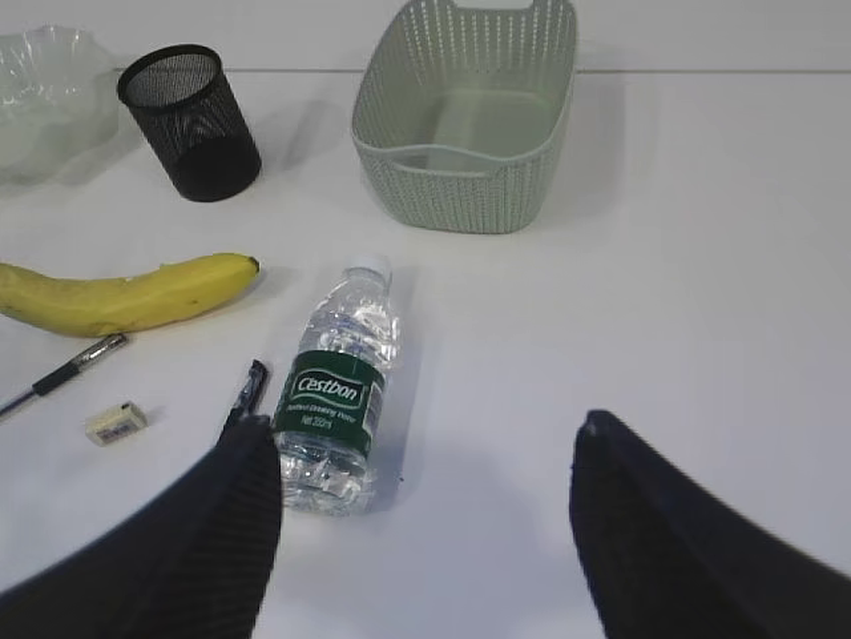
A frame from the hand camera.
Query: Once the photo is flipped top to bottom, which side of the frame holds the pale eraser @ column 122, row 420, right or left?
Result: left
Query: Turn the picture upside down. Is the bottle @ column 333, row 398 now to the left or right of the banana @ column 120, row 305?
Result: left
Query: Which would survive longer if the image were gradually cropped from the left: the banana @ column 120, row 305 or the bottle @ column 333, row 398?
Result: the bottle
